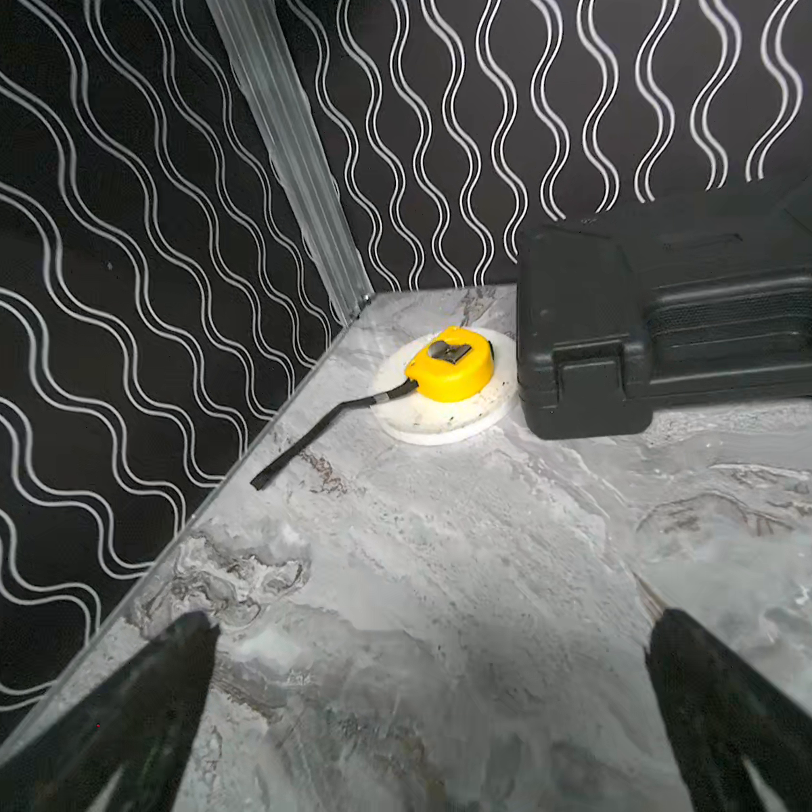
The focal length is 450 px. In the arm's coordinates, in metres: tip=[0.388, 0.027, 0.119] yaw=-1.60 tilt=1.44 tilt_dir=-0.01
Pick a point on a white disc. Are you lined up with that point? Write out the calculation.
White disc: pixel (421, 421)
Where the gripper would land if it went straight down: (504, 811)
Gap right in the picture ≈ -0.032 m
Gap up in the picture ≈ 0.196 m
Picture right, in the arm's axes = (cos(yaw), sin(yaw)) = (cos(-1.60), sin(-1.60)) = (-0.029, -1.000)
Picture up, in the arm's axes = (-sin(yaw), cos(yaw)) = (1.000, -0.029)
Move = gap right · picture right + gap up · picture up = -0.032 · (-0.029, -1.000) + 0.196 · (1.000, -0.029) = (0.197, 0.026) m
Goal = tip + move = (0.388, 0.027) + (0.197, 0.026) = (0.585, 0.053) m
Length of the move = √(0.197² + 0.026²) = 0.199 m
Lined up (within 0.02 m)? 0.199 ≥ 0.02, so no
